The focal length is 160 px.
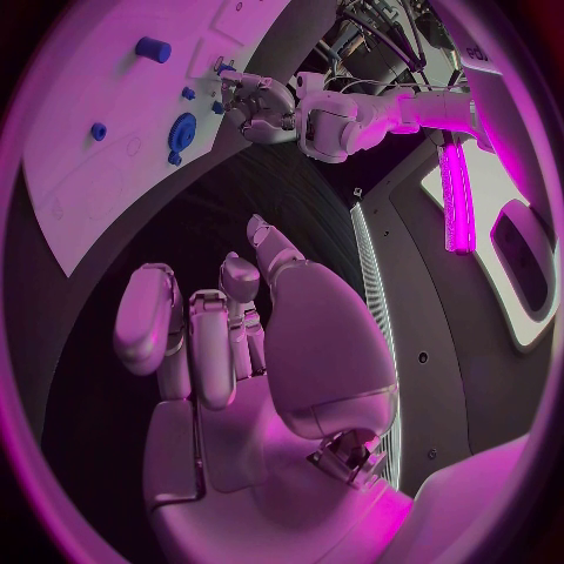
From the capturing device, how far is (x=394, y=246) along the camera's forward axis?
160.8 cm

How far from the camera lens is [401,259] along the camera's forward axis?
146.6 cm

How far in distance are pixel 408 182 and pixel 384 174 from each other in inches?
23.38

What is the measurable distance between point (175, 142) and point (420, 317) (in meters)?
1.749

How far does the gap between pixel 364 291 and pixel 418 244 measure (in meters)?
0.777

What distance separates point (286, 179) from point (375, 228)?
1.439 m

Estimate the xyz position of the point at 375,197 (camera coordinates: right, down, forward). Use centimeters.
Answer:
(163.1, -113.0, 222.3)

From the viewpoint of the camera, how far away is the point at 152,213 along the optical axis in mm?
276

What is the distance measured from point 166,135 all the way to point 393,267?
2003 mm

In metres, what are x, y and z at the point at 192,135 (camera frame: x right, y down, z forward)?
(-0.154, -0.210, 0.212)

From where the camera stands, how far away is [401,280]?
1.376m

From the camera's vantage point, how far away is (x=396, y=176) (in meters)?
1.971

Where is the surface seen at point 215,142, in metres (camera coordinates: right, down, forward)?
(-0.178, -0.319, 0.366)

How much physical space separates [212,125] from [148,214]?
21.3 centimetres

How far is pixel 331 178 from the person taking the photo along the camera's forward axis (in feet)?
8.600

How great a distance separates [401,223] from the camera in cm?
162.1

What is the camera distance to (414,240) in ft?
4.560

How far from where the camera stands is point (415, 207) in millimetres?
1504
